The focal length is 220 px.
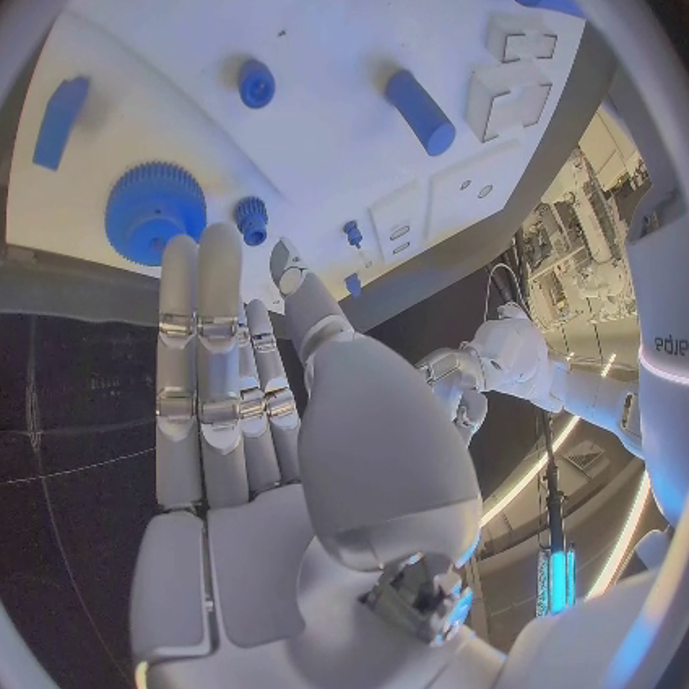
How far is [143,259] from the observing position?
0.290 ft

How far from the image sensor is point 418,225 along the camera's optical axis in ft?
0.79

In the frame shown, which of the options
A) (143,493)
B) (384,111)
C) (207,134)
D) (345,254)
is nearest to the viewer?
(207,134)

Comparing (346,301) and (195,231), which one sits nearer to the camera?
(195,231)

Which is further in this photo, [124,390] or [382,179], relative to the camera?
[124,390]

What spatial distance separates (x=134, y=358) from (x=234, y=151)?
735 millimetres

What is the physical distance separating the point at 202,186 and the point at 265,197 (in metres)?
0.04

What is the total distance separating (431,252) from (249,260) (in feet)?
0.98

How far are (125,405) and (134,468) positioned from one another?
152 millimetres

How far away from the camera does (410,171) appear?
0.529ft

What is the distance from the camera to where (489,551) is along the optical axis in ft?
6.70

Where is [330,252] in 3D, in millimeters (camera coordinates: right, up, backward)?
(-14, 81, -232)

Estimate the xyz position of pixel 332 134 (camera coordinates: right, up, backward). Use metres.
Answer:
(-0.004, 0.092, -0.099)

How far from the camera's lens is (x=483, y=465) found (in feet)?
3.50

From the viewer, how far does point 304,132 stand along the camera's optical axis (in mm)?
91

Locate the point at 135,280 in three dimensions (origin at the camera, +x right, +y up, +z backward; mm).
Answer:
(-167, 44, -123)

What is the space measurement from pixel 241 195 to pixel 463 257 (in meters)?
0.48

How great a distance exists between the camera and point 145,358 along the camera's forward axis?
0.53m

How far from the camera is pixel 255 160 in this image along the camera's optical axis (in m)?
0.09

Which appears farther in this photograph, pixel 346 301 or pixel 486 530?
pixel 486 530

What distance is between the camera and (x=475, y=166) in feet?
0.55

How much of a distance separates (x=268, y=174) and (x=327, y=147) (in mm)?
35

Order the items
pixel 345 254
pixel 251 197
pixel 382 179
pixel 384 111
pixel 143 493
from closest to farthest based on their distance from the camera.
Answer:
pixel 384 111 → pixel 251 197 → pixel 382 179 → pixel 345 254 → pixel 143 493
